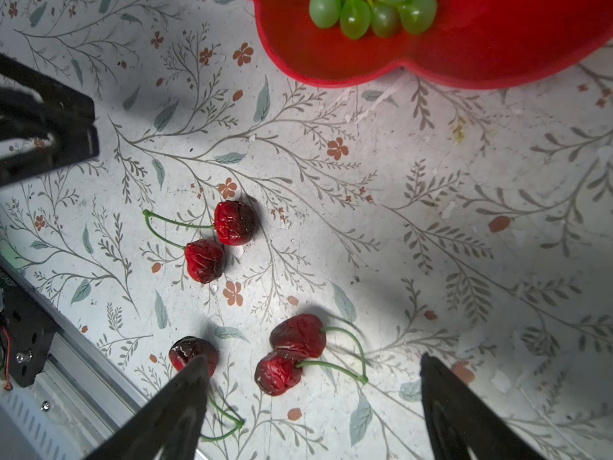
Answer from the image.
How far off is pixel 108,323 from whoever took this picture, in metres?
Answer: 0.242 m.
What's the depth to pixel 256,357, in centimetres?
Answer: 18.8 cm.
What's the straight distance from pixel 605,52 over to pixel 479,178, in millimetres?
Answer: 79 mm.
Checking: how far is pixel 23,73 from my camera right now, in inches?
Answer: 5.8 in.
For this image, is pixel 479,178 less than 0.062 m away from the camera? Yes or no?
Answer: No.
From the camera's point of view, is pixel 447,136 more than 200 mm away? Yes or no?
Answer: No.
